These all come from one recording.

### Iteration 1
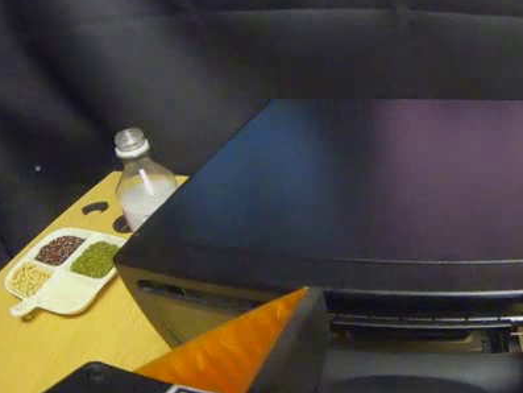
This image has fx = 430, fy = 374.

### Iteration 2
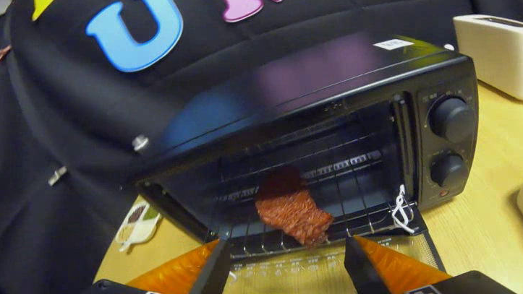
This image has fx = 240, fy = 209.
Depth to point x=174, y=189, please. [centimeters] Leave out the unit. 22.2
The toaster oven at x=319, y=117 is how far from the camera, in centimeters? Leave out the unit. 14.6
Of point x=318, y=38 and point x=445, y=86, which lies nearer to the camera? point x=445, y=86
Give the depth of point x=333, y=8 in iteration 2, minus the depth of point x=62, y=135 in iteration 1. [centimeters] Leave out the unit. -21.5
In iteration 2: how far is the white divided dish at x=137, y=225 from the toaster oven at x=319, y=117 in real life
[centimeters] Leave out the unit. 49.9
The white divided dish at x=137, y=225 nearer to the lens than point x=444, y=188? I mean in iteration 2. no
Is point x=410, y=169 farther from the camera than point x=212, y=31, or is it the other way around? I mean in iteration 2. point x=212, y=31
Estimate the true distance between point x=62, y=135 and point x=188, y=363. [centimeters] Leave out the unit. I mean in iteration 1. 74.8
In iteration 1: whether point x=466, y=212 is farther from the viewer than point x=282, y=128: no
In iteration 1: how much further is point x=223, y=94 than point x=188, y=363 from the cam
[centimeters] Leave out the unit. 55.4
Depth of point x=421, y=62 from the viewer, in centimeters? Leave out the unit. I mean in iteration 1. 56.7
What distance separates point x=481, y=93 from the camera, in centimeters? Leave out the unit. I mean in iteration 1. 56.6
